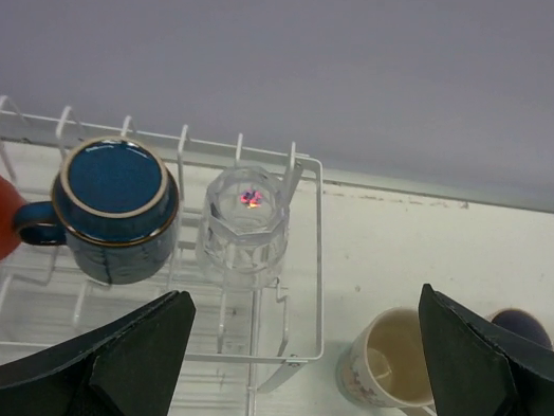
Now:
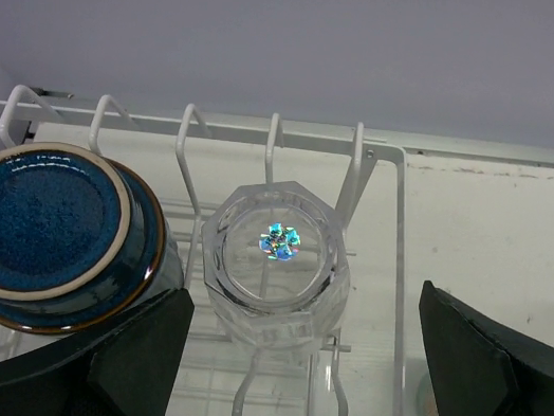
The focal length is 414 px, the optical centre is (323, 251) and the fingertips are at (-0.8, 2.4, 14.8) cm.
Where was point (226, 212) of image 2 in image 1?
[218, 184]
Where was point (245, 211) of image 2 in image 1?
[230, 185]
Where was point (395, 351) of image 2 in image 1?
[317, 336]
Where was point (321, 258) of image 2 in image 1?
[274, 211]
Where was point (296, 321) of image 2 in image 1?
[259, 242]
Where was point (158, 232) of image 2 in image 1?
[173, 199]
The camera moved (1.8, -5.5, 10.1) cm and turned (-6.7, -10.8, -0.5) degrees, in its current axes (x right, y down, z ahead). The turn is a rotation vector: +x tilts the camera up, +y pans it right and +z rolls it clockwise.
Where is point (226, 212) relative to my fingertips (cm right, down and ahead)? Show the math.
Match in image 1: (218, 184)
Lens distortion: small
Without the rotation = (218, 184) rotated by (6.7, 10.8, 0.5) degrees = (297, 135)
Disparity in y = 135 - 212 = -77 px
Pixels from centre = 135 - 251 = -116 px
Depth = (focal length * move down - pixels from centre * move ahead) / disparity = (414 * (-5.5) - (-116) * 10.1) / (-77) = (-2277 - (-1171.6)) / (-77) = -1105.4 / (-77) = 14.4 cm
Right of the camera = (x - centre x) * depth / focal length = (226 - 323) * 14.4 / 414 = -3.4 cm
Down from the camera = (y - centre y) * depth / focal length = (212 - 251) * 14.4 / 414 = -1.4 cm
Offset = (right, down, depth) - fingertips = (-3.4, -1.4, 14.4) - (-0.8, 2.4, 14.8) = (-2.6, -3.8, -0.4) cm
Between the fingers? no
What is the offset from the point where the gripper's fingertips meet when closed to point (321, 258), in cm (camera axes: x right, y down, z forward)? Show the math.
Match in image 1: (274, 211)
Lens distortion: small
Without the rotation = (274, 211) rotated by (6.7, 10.8, 0.5) degrees = (353, 161)
Disparity in y = 161 - 258 = -97 px
Pixels from centre = 161 - 251 = -90 px
Depth = (focal length * move down - pixels from centre * move ahead) / disparity = (414 * (-5.5) - (-90) * 10.1) / (-97) = (-2277 - (-909)) / (-97) = -1368 / (-97) = 14.1 cm
Right of the camera = (x - centre x) * depth / focal length = (321 - 323) * 14.1 / 414 = -0.1 cm
Down from the camera = (y - centre y) * depth / focal length = (258 - 251) * 14.1 / 414 = 0.2 cm
Offset = (right, down, depth) - fingertips = (-0.1, 0.2, 14.1) - (-0.8, 2.4, 14.8) = (0.7, -2.2, -0.7) cm
Between the fingers? no
